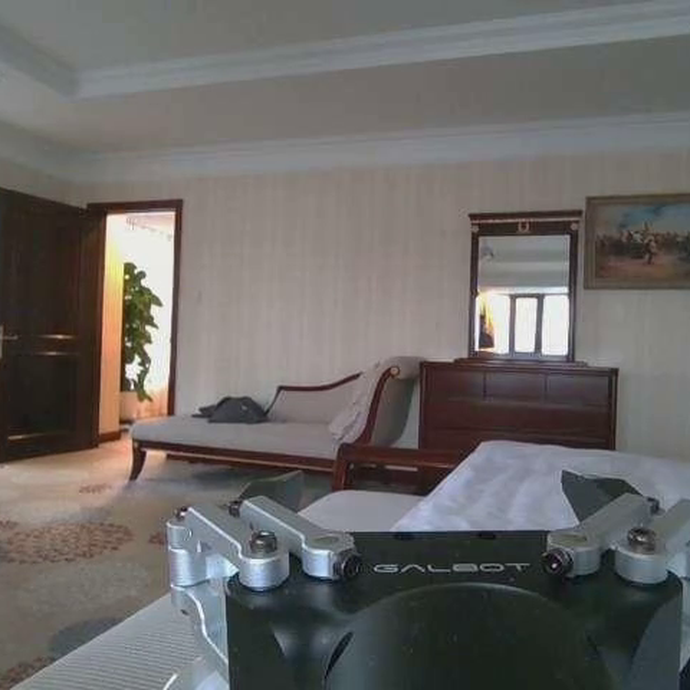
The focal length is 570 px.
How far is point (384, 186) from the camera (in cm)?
407.2
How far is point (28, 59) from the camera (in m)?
3.25
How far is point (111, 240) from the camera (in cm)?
478.4
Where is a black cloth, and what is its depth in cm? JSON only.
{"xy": [233, 410], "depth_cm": 399.6}
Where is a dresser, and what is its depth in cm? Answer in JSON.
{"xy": [476, 401], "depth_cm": 343.2}
